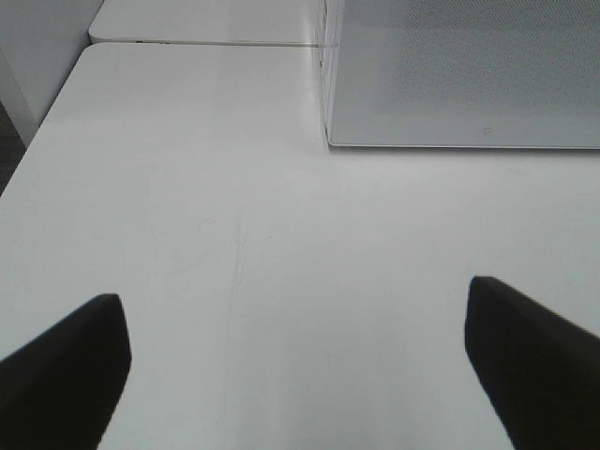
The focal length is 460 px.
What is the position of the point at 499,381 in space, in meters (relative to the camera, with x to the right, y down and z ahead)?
(0.046, 0.040, 0.106)

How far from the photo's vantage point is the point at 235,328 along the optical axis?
0.387m

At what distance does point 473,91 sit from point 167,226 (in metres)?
0.336

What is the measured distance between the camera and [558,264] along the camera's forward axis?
0.440 metres

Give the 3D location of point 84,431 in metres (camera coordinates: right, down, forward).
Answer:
(-0.045, 0.048, 0.098)

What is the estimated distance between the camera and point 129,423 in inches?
13.20

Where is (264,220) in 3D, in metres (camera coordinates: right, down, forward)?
(-0.034, 0.016, 0.467)

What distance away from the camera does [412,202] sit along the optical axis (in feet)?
1.606

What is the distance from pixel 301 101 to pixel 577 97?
1.015ft

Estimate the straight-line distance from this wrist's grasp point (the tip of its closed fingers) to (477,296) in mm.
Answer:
45

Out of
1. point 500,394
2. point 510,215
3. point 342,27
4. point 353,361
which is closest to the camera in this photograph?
point 500,394

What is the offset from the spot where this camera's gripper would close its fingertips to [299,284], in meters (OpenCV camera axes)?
(0.001, 0.041, 0.297)

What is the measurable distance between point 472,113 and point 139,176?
14.28 inches

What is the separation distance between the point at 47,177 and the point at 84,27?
30.9cm

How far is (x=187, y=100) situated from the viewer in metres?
0.600

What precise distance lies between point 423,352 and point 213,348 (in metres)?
0.170

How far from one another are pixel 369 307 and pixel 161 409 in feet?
0.605

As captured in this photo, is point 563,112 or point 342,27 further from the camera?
point 563,112

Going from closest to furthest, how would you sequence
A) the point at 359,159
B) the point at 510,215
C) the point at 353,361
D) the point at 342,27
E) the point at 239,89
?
the point at 353,361 < the point at 342,27 < the point at 510,215 < the point at 359,159 < the point at 239,89

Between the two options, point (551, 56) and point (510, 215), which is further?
point (510, 215)

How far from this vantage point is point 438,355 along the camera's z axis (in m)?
0.376

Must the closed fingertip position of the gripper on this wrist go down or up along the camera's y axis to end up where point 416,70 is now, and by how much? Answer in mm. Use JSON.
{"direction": "up", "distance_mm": 161}

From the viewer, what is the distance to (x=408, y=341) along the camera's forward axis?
38.4cm

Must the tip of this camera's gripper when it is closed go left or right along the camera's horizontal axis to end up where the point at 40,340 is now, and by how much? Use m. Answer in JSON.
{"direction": "left", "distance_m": 0.052}

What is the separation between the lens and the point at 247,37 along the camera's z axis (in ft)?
2.330

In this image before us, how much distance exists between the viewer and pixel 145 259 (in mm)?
431

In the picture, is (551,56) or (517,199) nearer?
(551,56)
